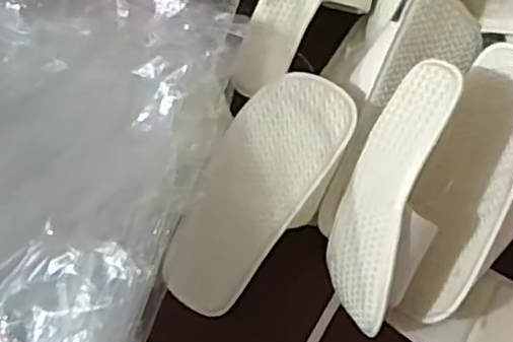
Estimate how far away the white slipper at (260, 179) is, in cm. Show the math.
Edges: (327, 79), (180, 301)
Physical span parallel to the image plane ≈ 22.9 cm
Span in pixels = sqrt((327 - 180)^2 + (301 - 79)^2) = 266 px
Focal length ≈ 670 px
Depth = focal length * physical span / span in pixels = 670 * 22.9 / 266 = 57.7 cm
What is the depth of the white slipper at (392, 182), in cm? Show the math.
Edges: (447, 61), (356, 325)
Physical span parallel to the image plane ≈ 23.1 cm
Span in pixels = sqrt((447 - 356)^2 + (325 - 61)^2) = 279 px
Depth = focal length * physical span / span in pixels = 670 * 23.1 / 279 = 55.5 cm
